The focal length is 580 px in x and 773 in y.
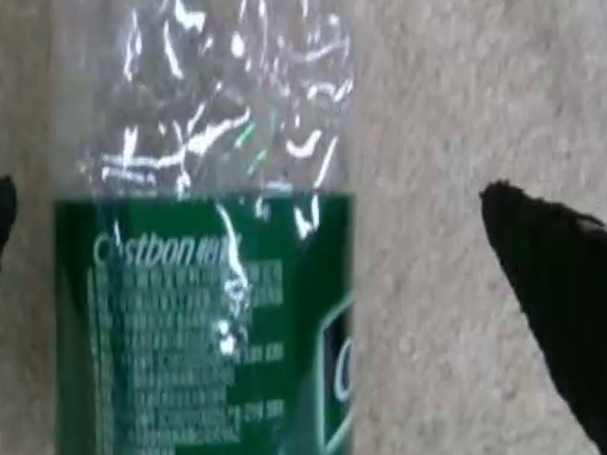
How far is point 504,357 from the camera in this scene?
0.218 meters

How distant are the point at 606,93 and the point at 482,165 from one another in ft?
0.189

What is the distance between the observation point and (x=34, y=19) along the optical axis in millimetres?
139

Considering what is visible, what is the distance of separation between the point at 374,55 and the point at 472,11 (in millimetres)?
39

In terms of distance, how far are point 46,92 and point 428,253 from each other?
125mm

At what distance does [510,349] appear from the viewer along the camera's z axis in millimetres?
218

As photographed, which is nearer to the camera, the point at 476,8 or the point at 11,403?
the point at 11,403

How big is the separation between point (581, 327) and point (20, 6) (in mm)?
135

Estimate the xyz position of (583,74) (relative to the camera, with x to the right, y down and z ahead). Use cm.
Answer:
(9.7, -4.1, 22.3)

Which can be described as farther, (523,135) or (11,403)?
(523,135)

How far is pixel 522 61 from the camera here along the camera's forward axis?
0.691 feet

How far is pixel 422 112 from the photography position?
0.194 metres

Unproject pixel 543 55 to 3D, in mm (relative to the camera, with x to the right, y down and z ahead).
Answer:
(80, -45, 214)

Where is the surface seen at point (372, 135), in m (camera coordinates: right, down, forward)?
(0.020, -0.022, 0.186)

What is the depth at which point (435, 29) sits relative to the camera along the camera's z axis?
0.194 m

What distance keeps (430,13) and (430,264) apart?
6.1 centimetres

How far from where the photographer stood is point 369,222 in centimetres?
18.8

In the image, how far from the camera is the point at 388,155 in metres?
0.190

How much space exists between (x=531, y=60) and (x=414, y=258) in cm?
6.7

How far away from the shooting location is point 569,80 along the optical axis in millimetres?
220

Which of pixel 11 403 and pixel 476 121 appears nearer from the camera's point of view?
pixel 11 403
